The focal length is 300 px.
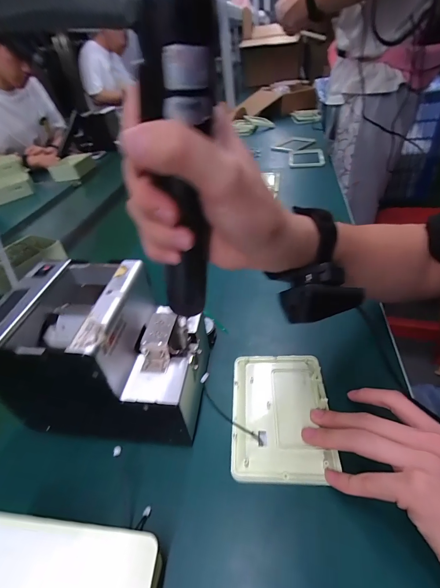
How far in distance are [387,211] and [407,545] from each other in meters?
1.121

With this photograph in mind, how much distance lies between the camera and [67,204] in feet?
3.508

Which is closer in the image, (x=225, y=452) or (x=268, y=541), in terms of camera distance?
(x=268, y=541)

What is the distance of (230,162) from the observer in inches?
6.57

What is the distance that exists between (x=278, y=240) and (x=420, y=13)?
0.865m

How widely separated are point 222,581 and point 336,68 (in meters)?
0.999

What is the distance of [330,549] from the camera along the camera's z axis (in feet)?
0.776

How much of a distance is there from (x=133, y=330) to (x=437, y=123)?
1343 mm

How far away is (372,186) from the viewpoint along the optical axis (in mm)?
888

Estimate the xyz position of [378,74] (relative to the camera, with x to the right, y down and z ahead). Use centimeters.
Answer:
(38.2, -52.9, 72.5)

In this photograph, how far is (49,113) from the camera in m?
1.324

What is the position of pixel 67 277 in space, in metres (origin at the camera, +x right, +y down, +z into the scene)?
(-0.167, -0.018, 0.328)

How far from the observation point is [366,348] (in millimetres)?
393

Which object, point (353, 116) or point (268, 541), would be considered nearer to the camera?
point (268, 541)

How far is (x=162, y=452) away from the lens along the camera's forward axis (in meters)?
0.304

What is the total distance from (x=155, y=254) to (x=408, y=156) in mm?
1350

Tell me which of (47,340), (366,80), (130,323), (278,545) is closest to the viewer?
(278,545)

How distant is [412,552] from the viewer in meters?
0.225

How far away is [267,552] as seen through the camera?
0.791ft

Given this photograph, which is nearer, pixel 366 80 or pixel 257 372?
pixel 257 372

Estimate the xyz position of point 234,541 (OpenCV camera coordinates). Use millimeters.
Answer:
(12, 203, 246)

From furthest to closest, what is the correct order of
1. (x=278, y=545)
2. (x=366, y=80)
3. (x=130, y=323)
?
(x=366, y=80) → (x=130, y=323) → (x=278, y=545)

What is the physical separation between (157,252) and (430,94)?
1295mm
